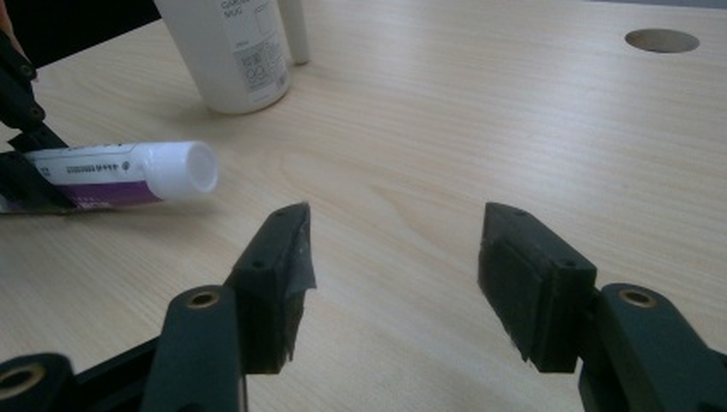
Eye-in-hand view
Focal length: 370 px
How many cm is the white mug from the camera along each axis? The axes are x right, y down, z forward; give signed x, y, z. Answer: -8.6, -11.0, 23.4
pos of the tube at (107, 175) relative to cam, x right, y down, z forward, in cm Answer: -13.3, -1.6, 19.2
